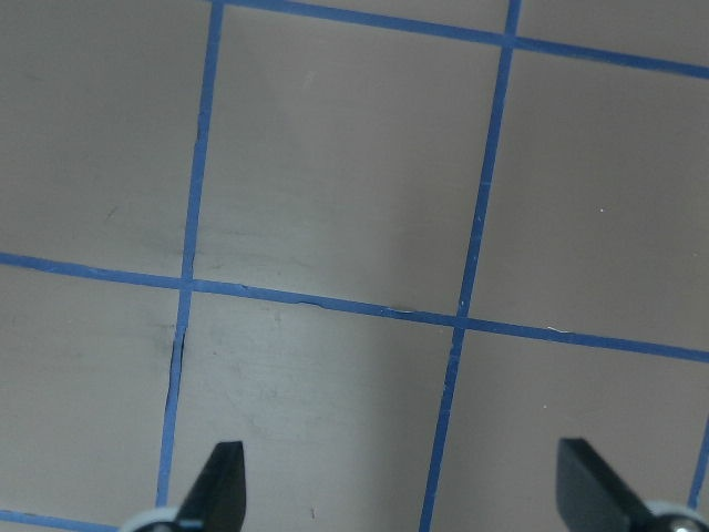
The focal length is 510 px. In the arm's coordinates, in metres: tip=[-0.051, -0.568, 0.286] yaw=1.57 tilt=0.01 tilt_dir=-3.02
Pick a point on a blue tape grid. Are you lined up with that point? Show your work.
Blue tape grid: pixel (507, 41)
Where the gripper would land: (372, 301)
Gap right in the image ≈ 0.113 m
Gap up in the image ≈ 0.217 m
Image right, in the arm's axes = (cos(yaw), sin(yaw)) = (cos(1.57), sin(1.57)) = (0.001, 1.000)
Image up, in the arm's axes = (-sin(yaw), cos(yaw)) = (-1.000, 0.001)
Move = gap right · image right + gap up · image up = 0.113 · (0.001, 1.000) + 0.217 · (-1.000, 0.001) = (-0.217, 0.113) m
New position = tip + move = (-0.051, -0.568) + (-0.217, 0.113) = (-0.268, -0.455) m
Length of the move = √((-0.217)² + 0.113²) = 0.245 m
Lined up (within 0.02 m)? 0.245 ≥ 0.02, so no
